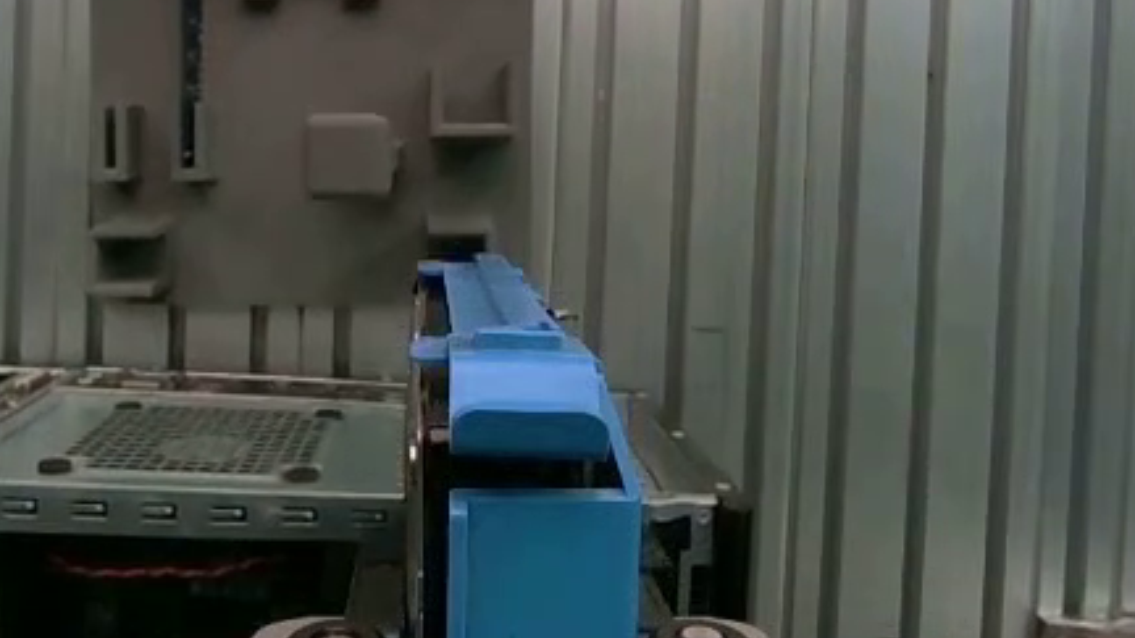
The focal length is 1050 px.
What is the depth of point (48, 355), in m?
0.501
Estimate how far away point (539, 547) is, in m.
0.113
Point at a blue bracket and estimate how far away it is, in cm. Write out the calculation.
Location: (539, 576)
Endpoints: (451, 505), (636, 488)
Size in pixels = √((636 - 451)² + (505 - 488)²) = 186 px
Actual size ≈ 2.1 cm
Distance from the camera = focal length × actual size / size in pixels = 1050 × 2.1 / 186 = 11.9 cm
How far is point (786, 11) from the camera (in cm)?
49.9
